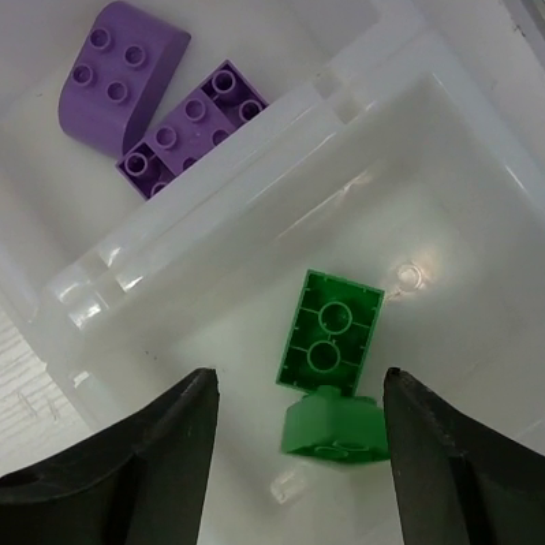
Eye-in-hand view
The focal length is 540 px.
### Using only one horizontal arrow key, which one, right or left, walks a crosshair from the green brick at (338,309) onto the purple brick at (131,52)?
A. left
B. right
A

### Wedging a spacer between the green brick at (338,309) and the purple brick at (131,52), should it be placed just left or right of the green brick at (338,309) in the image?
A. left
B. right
A

